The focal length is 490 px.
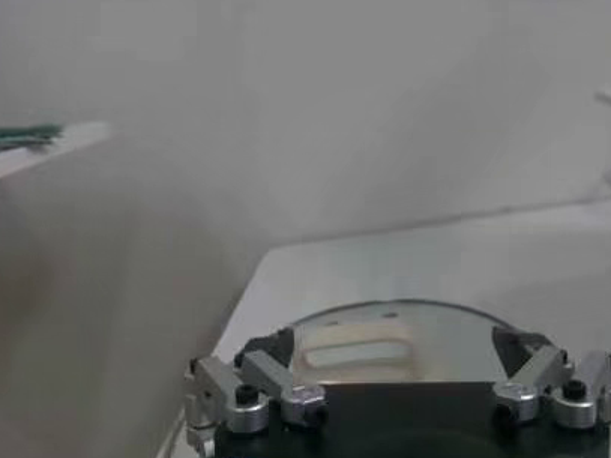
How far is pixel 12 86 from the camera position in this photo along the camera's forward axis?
25.93 inches

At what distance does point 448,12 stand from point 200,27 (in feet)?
0.95

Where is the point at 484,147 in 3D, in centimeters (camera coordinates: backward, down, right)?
(-59.4, -10.2, 22.5)

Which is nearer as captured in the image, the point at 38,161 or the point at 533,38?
the point at 38,161

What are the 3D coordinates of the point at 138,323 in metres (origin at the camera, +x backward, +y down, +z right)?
(-0.767, 0.139, -0.242)

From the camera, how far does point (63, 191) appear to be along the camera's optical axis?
0.70m

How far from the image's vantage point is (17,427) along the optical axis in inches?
34.52

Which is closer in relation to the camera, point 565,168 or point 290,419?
point 290,419

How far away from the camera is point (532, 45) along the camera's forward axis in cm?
54.0

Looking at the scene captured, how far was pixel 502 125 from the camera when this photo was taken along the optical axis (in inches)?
22.84

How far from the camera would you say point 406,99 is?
1.927 feet

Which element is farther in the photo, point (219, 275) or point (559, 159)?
point (219, 275)

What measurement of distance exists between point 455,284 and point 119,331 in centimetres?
52.5

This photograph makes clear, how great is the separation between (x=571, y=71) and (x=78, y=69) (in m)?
0.60

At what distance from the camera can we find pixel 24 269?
75.8cm

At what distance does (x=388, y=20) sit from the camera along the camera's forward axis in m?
0.56

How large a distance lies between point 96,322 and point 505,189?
2.024ft

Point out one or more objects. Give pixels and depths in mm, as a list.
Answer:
- cover (380, 334): 320 mm
